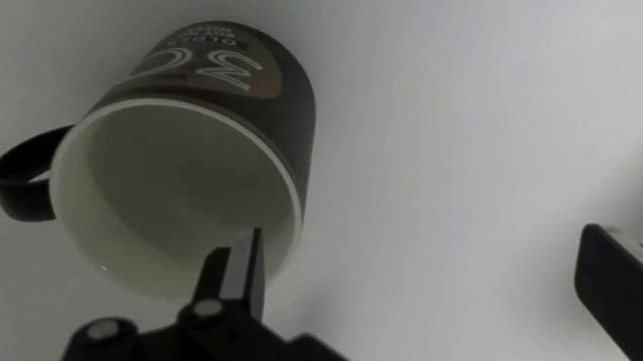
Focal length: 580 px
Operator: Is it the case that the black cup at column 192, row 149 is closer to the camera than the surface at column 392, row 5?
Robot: No.
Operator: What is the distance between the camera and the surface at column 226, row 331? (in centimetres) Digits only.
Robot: 10.5
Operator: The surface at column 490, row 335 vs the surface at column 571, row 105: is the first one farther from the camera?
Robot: Yes.
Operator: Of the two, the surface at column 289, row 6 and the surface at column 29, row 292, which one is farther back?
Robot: surface at column 29, row 292
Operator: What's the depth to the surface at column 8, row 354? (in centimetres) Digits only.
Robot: 38.7
